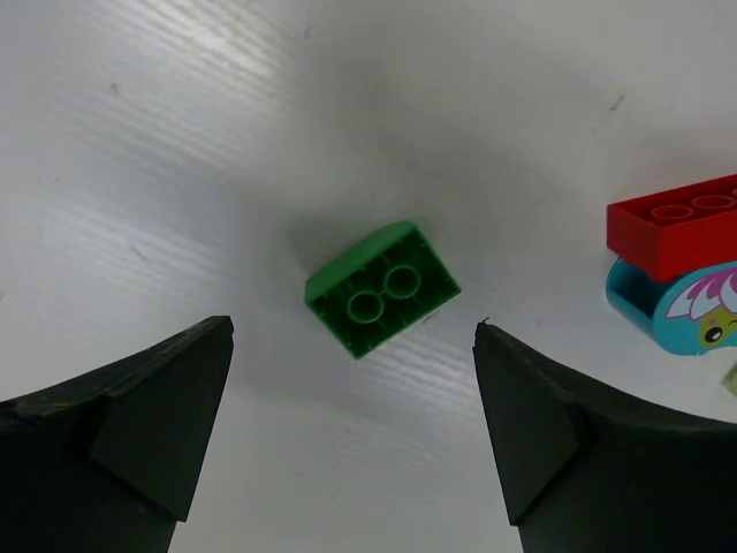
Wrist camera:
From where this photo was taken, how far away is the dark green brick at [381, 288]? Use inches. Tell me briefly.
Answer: About 6.3 inches.
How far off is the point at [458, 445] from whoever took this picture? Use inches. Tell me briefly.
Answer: Maybe 8.8 inches.
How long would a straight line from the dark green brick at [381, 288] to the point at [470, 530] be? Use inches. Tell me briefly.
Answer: Roughly 6.8 inches in a straight line.
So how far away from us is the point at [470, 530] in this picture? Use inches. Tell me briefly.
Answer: Roughly 9.9 inches from the viewpoint.
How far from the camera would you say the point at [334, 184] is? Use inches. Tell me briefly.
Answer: Maybe 6.5 inches.
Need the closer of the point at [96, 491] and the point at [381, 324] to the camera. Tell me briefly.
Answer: Should be the point at [96, 491].
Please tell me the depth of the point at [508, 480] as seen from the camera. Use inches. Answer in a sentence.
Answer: I'd say 4.4 inches.
